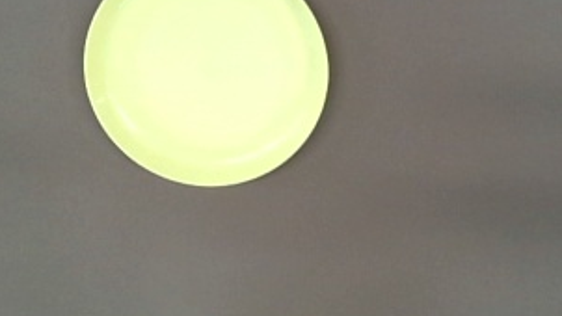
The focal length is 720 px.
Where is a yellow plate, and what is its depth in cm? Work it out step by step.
Pixel: (205, 56)
Edge pixels: (84, 67), (326, 67)
Size in pixels = 326 − 84 = 242 px
Actual size ≈ 18.6 cm
Depth = focal length × actual size ÷ size in pixels = 720 × 18.6 ÷ 242 = 55.3 cm
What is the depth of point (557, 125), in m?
0.568
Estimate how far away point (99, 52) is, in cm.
55.3
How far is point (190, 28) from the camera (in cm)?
55.0
